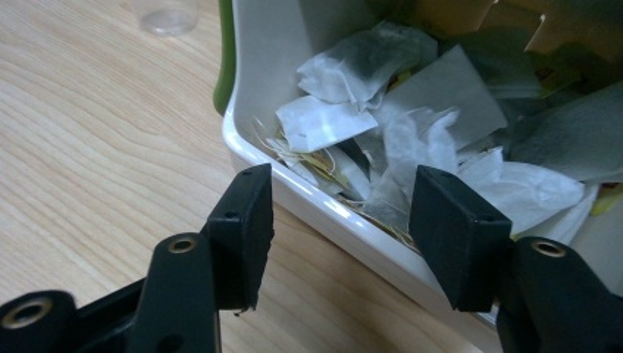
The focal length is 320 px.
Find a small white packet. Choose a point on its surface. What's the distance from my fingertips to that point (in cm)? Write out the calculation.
Where the fingertips would meet: pixel (336, 194), depth ≈ 11.2 cm
Small white packet: pixel (319, 122), depth ≈ 13.8 cm
Forward = object depth − fingertip depth = 13.8 − 11.2 = 2.6 cm
Right of the fingertips ≈ -0.5 cm
Down from the fingertips ≈ -3.0 cm
Straight-line distance = √(forward² + right² + down²) = √(2.6² + (-0.5)² + (-3.0)²) = 4.0 cm
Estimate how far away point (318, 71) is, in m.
0.139
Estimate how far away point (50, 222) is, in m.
0.161
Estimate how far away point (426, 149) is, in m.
0.113
